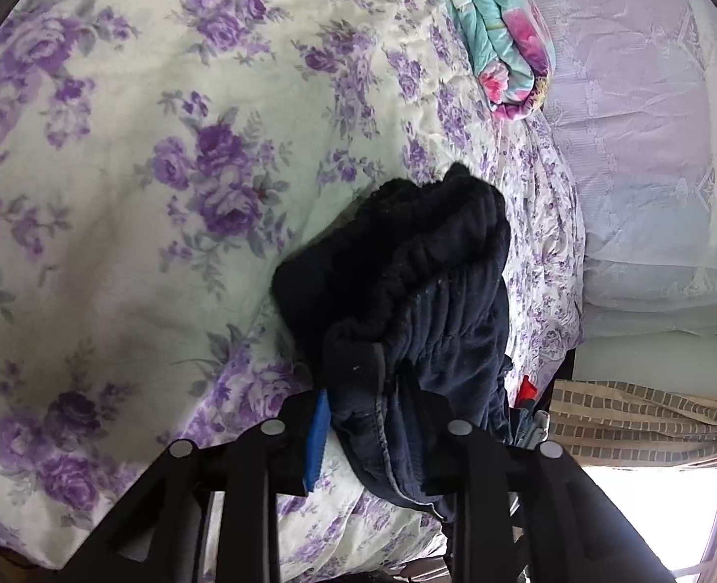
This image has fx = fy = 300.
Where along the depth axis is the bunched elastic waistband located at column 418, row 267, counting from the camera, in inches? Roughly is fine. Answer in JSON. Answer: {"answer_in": 5}
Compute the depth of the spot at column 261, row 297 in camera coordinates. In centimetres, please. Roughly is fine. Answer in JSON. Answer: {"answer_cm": 11}
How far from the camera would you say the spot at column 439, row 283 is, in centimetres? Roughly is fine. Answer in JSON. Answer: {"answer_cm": 12}
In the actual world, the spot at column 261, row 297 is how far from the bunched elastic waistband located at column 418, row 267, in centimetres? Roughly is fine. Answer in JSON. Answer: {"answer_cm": 6}
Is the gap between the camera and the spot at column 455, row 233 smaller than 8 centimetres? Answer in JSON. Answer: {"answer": false}
